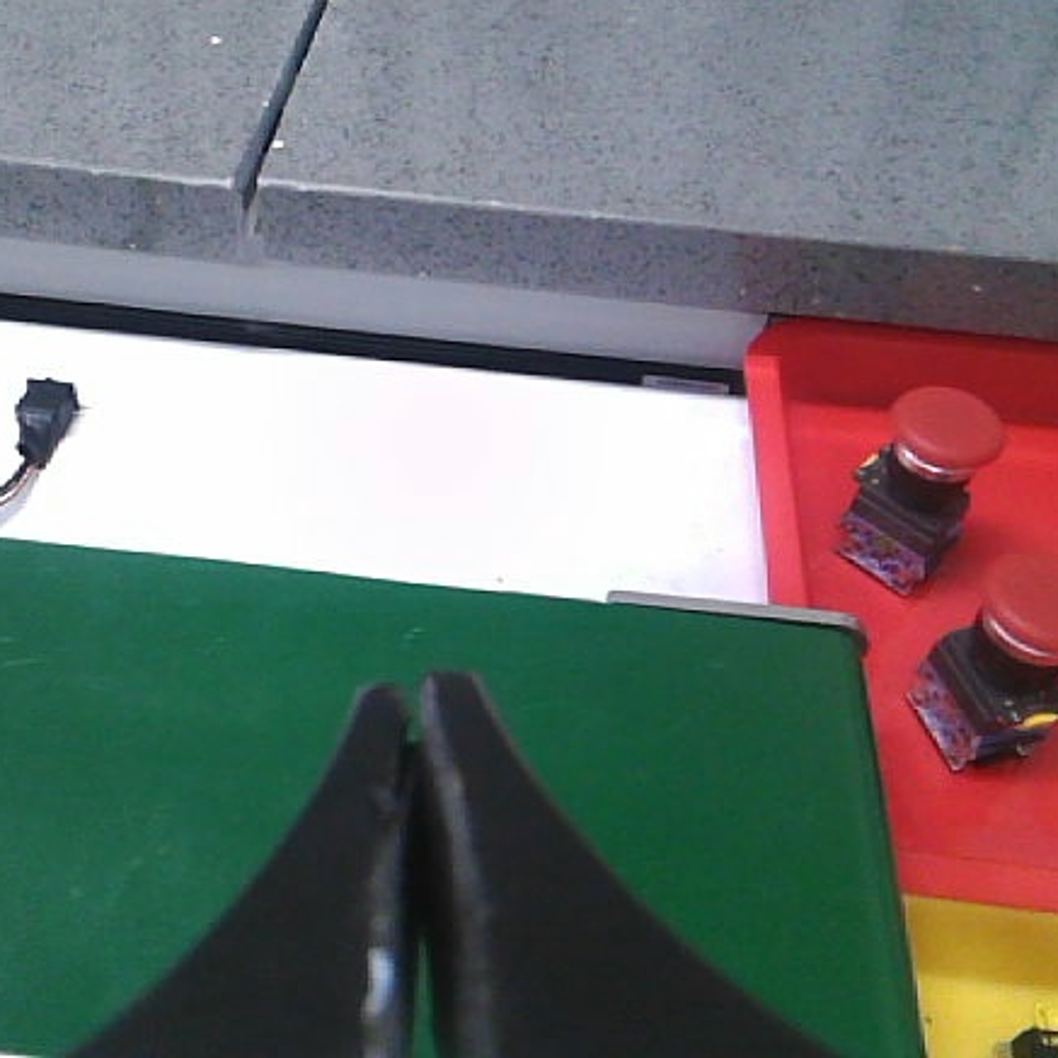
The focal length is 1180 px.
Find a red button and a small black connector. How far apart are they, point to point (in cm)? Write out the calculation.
Red button: at (1047, 608), depth: about 35.2 cm
Small black connector: at (44, 415), depth: about 48.8 cm
Offset across the image: about 34.5 cm
Depth offset = 48.8 - 35.2 = 13.6 cm
Straight-line distance = sqrt(offset across the image^2 + depth offset^2) = sqrt(34.5^2 + 13.6^2) = 37.1 cm
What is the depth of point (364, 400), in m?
0.517
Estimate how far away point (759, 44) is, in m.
0.547
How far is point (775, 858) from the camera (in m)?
0.309
